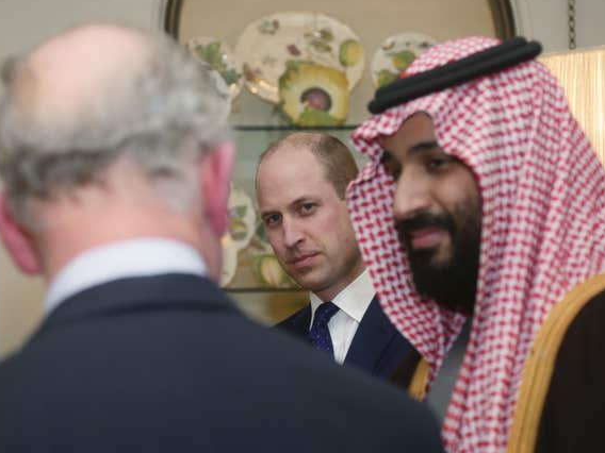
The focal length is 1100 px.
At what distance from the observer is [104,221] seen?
3.01 feet

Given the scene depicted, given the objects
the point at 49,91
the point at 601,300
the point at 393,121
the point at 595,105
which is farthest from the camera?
the point at 595,105

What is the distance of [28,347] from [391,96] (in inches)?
35.8

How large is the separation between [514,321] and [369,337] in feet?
2.99

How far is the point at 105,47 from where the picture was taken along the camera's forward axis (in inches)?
38.1

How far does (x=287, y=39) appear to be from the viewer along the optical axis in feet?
11.7

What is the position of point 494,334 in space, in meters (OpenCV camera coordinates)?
(0.26, 0.15, 1.49)

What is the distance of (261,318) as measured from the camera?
11.5ft

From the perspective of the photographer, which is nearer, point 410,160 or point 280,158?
point 410,160

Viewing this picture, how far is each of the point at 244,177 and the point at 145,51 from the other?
2557mm

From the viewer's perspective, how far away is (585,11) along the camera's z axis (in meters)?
3.66

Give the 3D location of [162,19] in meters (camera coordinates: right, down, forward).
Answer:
(-0.45, -0.66, 3.53)

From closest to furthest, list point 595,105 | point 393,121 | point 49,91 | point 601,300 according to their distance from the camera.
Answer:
point 49,91 → point 601,300 → point 393,121 → point 595,105

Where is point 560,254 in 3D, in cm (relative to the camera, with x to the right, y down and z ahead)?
(36, 4, 152)

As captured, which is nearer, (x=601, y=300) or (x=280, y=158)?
(x=601, y=300)

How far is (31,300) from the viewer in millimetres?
3447

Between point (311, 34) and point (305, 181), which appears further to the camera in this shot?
point (311, 34)

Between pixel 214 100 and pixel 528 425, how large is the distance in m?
0.65

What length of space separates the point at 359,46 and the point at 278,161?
0.96 metres

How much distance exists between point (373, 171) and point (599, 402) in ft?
2.16

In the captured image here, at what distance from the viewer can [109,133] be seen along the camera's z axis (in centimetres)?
92

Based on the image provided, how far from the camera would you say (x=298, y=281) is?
8.57 ft

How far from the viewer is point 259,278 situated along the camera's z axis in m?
3.49
